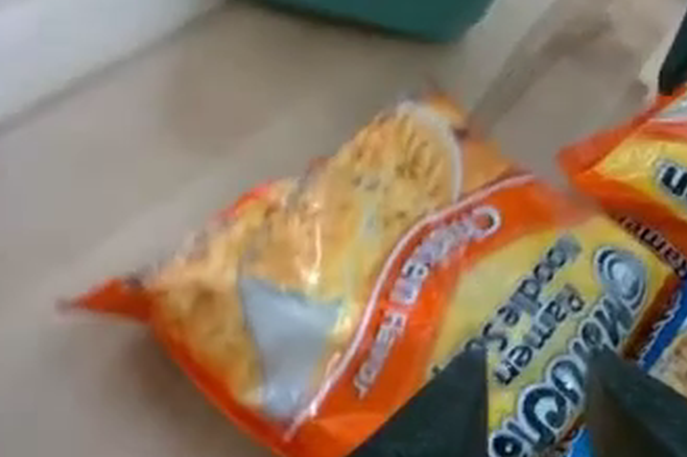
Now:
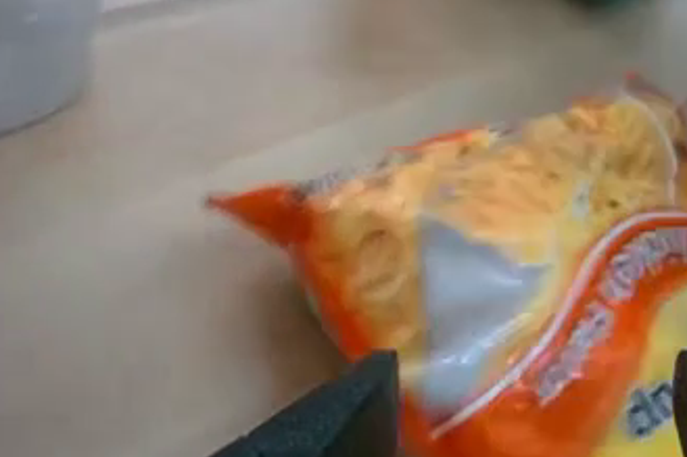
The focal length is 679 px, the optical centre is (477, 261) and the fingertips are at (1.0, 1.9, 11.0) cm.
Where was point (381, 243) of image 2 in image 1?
[210, 302]
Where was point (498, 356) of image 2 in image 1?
[319, 367]
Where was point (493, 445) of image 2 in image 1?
[329, 434]
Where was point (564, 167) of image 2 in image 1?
[355, 194]
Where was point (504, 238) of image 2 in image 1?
[305, 281]
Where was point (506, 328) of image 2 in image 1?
[321, 345]
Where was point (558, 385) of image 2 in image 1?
[372, 376]
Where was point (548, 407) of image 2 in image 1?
[366, 395]
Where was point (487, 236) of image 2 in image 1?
[291, 284]
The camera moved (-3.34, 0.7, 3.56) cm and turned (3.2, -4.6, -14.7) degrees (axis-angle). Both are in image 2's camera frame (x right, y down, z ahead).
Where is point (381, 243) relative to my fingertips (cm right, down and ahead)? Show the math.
In image 1: (210, 302)
Lens distortion: small
Corrected for the turn = (210, 302) rotated by (-3.2, 4.6, 14.7) degrees = (264, 278)
Parallax in x = 264 - 381 = -117 px
Pixels from centre = 264 - 477 = -213 px
Depth = (focal length * move right - pixels from centre * move ahead) / parallax = (679 * (-3.34) - (-213) * 3.56) / (-117) = (-2267.86 - (-758.28)) / (-117) = -1509.58 / (-117) = 12.9 cm
Right of the camera = (x - centre x) * depth / focal length = (381 - 477) * 12.9 / 679 = -1.8 cm
Down from the camera = (y - centre y) * depth / focal length = (243 - 261) * 12.9 / 679 = -0.3 cm
Offset = (right, down, depth) - fingertips = (-1.8, -0.3, 12.9) - (1.0, 1.9, 11.0) = (-2.8, -2.2, 1.9) cm
If I closed now, would that point be between the fingertips? no
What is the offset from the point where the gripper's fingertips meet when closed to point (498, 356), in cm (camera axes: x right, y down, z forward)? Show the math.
In image 1: (319, 367)
Lens distortion: small
Corrected for the turn = (319, 367) rotated by (-3.2, 4.6, 14.7) degrees = (348, 367)
Parallax in x = 348 - 498 = -150 px
Pixels from centre = 348 - 477 = -129 px
Depth = (focal length * move right - pixels from centre * move ahead) / parallax = (679 * (-3.34) - (-129) * 3.56) / (-150) = (-2267.86 - (-459.24)) / (-150) = -1808.62 / (-150) = 12.1 cm
Right of the camera = (x - centre x) * depth / focal length = (498 - 477) * 12.1 / 679 = 0.4 cm
Down from the camera = (y - centre y) * depth / focal length = (356 - 261) * 12.1 / 679 = 1.7 cm
Offset = (right, down, depth) - fingertips = (0.4, 1.7, 12.1) - (1.0, 1.9, 11.0) = (-0.6, -0.2, 1.1) cm
If I closed now, would that point be between the fingertips? maybe
